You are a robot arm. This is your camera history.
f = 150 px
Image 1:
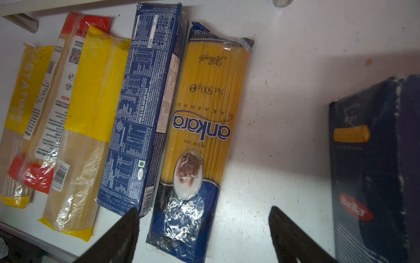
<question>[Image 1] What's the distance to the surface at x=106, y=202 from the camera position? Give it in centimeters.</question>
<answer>19.8</answer>
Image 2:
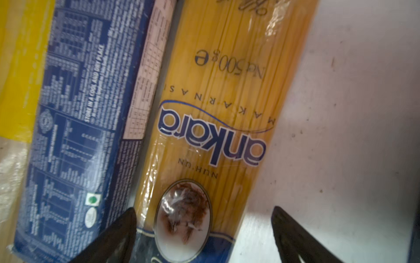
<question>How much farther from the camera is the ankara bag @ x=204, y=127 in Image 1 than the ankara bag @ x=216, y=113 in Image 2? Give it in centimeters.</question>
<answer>8.7</answer>
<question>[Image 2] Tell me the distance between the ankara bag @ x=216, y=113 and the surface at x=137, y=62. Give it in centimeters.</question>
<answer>5.6</answer>
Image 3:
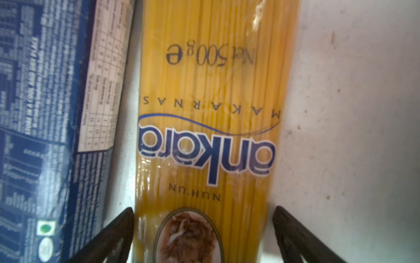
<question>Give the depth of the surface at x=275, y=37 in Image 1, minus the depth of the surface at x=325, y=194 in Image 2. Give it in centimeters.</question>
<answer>8.0</answer>
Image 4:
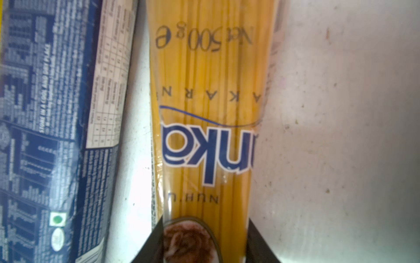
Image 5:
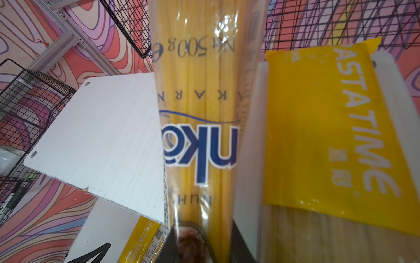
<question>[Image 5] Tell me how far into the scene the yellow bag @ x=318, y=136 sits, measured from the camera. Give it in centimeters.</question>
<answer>10.1</answer>
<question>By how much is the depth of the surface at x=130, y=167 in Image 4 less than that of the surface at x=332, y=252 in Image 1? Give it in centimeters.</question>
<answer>5.4</answer>
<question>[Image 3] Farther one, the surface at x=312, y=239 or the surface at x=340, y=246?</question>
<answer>surface at x=340, y=246</answer>
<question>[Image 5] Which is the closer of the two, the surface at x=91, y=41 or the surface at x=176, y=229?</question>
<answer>surface at x=176, y=229</answer>
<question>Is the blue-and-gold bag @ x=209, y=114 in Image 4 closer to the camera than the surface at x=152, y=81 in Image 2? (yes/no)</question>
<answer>Yes.</answer>
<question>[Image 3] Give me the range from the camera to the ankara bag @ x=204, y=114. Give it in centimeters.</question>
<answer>7.3</answer>
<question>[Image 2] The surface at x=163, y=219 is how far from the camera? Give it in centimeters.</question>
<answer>10.3</answer>
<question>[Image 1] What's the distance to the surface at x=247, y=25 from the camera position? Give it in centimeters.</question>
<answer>20.1</answer>
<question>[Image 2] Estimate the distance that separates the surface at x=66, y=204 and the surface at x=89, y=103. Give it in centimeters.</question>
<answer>6.6</answer>
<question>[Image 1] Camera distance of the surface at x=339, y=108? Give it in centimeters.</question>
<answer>15.5</answer>
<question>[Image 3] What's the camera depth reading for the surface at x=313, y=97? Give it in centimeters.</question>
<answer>8.8</answer>
